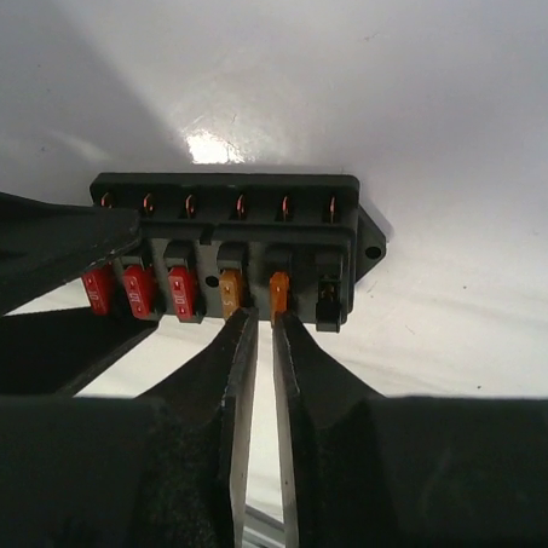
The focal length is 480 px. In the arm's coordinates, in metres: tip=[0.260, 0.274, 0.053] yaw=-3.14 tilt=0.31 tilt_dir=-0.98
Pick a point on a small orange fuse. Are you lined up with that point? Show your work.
Small orange fuse: pixel (278, 282)
Where the gripper would land: (263, 290)
Gap right in the picture ≈ 0.006 m
Gap up in the picture ≈ 0.009 m
Picture right, in the arm's axes = (cos(yaw), sin(yaw)) = (cos(-3.14), sin(-3.14)) = (-1.000, -0.002)
Picture up, in the arm's axes = (-sin(yaw), cos(yaw)) = (0.002, -1.000)
Move = gap right * picture right + gap up * picture up = 0.006 * (-1.000, -0.002) + 0.009 * (0.002, -1.000) = (-0.006, -0.009) m
Target = tip + move = (0.260, 0.274) + (-0.006, -0.009) = (0.254, 0.265) m
Distance to move = sqrt((-0.006)^2 + (-0.009)^2) = 0.011 m
Lined up (within 0.02 m)? 0.011 < 0.02, so yes
